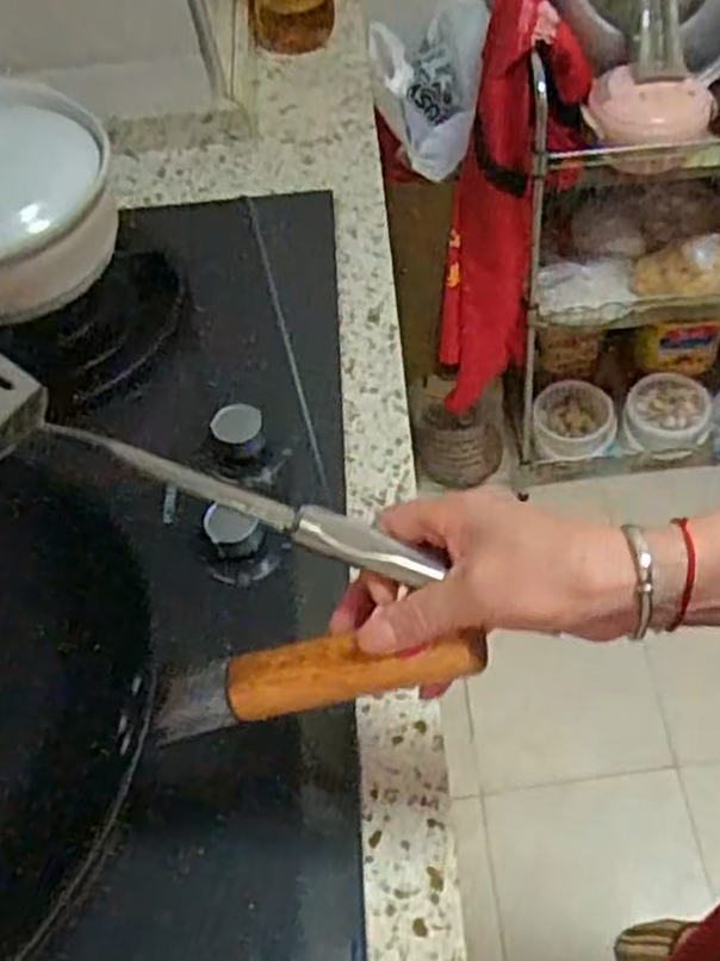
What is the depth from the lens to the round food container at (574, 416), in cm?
160.3
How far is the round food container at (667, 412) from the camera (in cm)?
162.7
